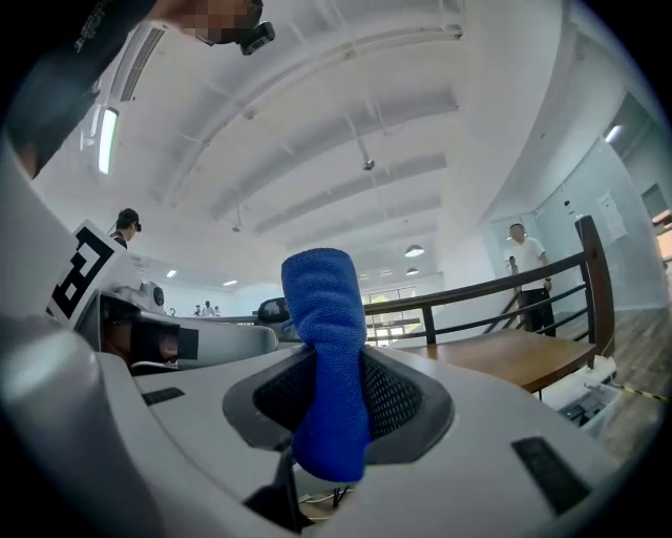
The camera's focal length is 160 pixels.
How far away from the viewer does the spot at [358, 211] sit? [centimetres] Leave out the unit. 423.4
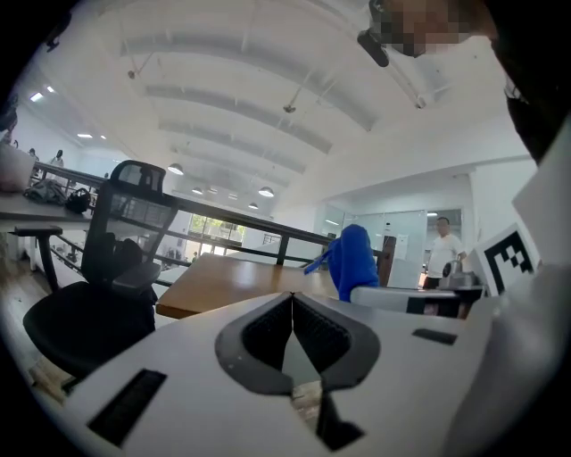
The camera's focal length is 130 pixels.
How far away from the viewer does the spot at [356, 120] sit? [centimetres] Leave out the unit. 208.6
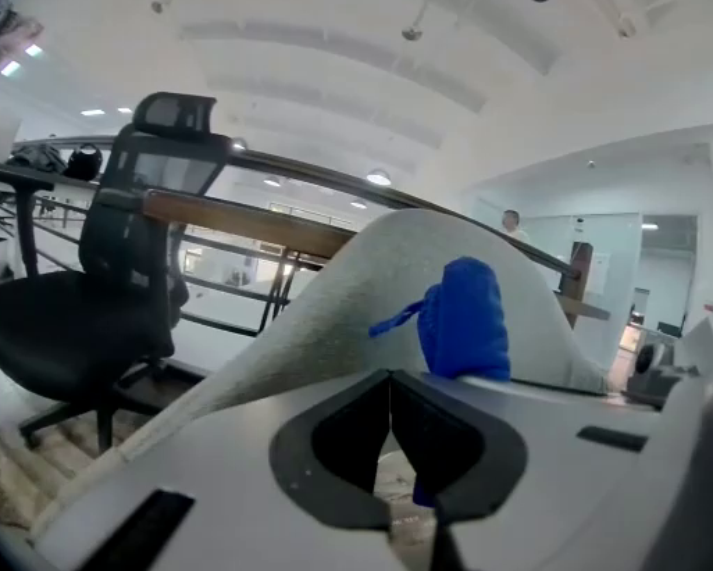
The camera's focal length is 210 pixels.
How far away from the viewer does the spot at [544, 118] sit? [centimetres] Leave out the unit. 134.3
